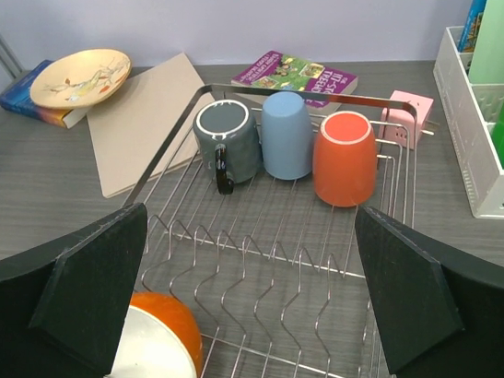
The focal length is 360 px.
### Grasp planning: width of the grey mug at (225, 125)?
approximately 8 cm

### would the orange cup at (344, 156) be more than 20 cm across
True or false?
false

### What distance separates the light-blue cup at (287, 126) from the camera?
approximately 45 cm

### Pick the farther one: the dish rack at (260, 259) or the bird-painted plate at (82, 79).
the bird-painted plate

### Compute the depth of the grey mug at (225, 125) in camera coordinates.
approximately 47 cm

